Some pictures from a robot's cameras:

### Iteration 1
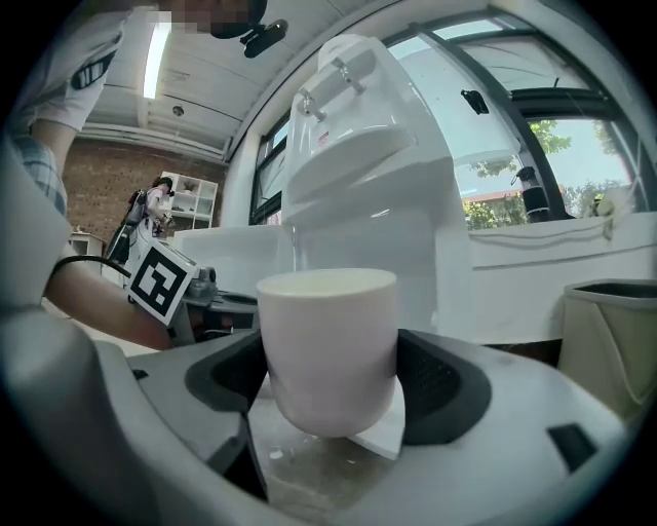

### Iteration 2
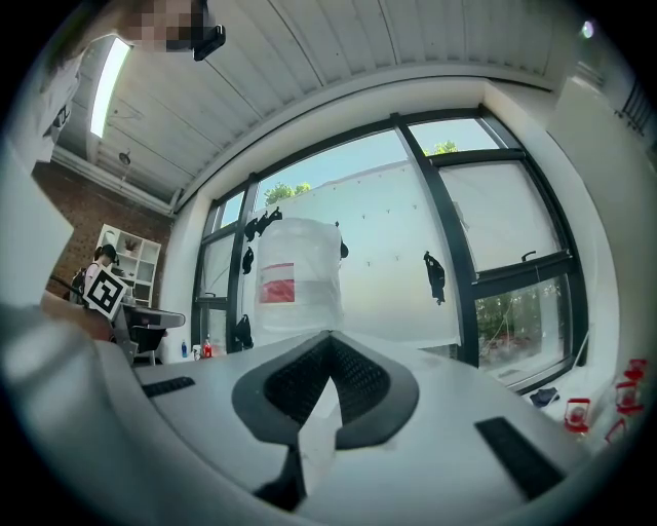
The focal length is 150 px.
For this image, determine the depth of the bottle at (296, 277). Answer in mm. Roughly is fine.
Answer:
384
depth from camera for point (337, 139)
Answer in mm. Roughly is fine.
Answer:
1364
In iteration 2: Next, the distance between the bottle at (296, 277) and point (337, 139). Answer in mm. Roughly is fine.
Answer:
1610
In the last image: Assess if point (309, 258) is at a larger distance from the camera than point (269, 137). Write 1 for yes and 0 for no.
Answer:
0
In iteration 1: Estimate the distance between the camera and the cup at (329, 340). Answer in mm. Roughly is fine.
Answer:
49
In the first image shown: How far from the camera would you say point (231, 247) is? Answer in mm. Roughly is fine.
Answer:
319
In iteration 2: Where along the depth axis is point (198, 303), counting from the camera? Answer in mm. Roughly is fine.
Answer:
1639
